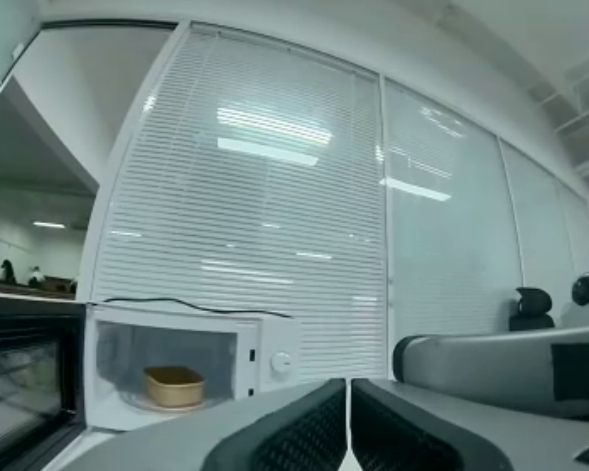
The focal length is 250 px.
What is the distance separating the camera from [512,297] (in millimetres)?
1146

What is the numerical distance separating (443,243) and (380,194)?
40.5cm

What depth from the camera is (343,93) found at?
123.4 cm

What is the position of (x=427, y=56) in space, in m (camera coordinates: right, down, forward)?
(0.938, -1.383, 1.556)

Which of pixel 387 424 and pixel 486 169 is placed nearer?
pixel 387 424

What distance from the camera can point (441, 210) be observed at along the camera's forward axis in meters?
1.17

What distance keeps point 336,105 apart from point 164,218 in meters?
0.93

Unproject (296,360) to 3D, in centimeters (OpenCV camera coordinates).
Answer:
(-0.2, 24.2, 46.4)

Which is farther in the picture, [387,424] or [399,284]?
[399,284]

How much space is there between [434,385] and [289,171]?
1.02 metres

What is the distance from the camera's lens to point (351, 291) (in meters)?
0.95

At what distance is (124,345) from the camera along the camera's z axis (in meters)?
0.60

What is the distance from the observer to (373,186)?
3.631ft

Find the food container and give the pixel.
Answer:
[176,382]

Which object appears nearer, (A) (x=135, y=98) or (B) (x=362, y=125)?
(A) (x=135, y=98)

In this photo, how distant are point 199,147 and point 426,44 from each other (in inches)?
74.96

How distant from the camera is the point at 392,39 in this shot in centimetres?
149.2

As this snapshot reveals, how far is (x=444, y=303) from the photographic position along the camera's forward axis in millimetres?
1021
